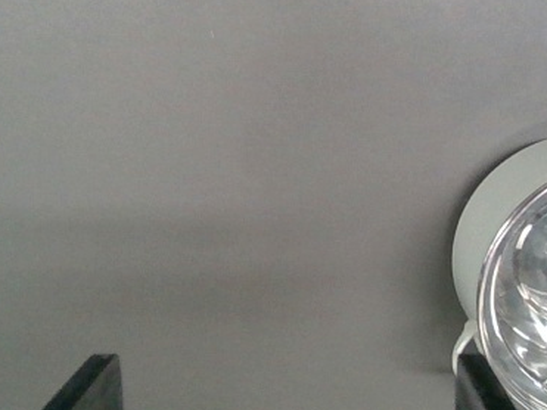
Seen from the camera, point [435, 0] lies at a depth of 53 cm.
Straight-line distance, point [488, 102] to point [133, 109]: 36 cm.
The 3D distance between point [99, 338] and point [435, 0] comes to 51 cm.
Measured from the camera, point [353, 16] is 55 cm away.
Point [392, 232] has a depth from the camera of 60 cm.
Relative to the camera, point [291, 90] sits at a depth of 57 cm.
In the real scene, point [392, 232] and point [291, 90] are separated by 18 cm, point to point.
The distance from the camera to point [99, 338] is 67 cm.
